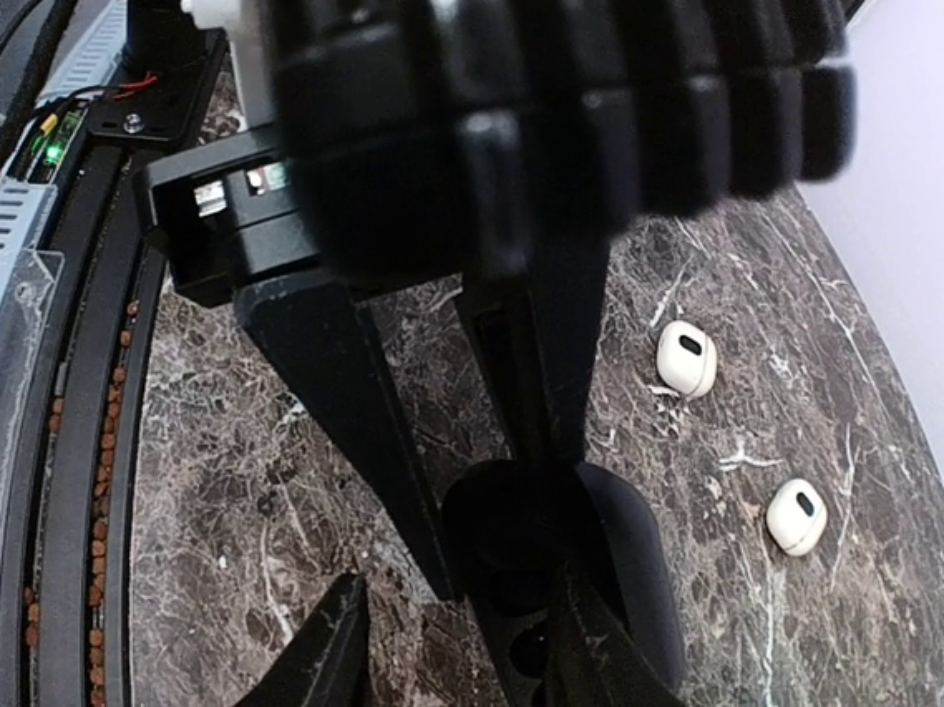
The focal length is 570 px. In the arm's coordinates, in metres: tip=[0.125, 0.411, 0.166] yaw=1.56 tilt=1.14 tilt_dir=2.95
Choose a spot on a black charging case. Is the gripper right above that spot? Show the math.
Black charging case: pixel (566, 566)
Spot straight below the gripper: (326, 644)
Offset right in the image ≈ 0.014 m
Offset up in the image ≈ 0.003 m
Image right, in the arm's axes = (cos(yaw), sin(yaw)) = (cos(1.56), sin(1.56)) = (0.011, 1.000)
Image up, in the arm's axes = (-sin(yaw), cos(yaw)) = (-1.000, 0.011)
Move = offset right × image right + offset up × image up = 0.014 × (0.011, 1.000) + 0.003 × (-1.000, 0.011) = (-0.003, 0.014) m
New position = tip + move = (0.125, 0.411) + (-0.003, 0.014) = (0.122, 0.425) m
Distance to move = √((-0.003)² + 0.014²) = 0.014 m
Lined up (within 0.02 m)? 0.014 < 0.02, so yes
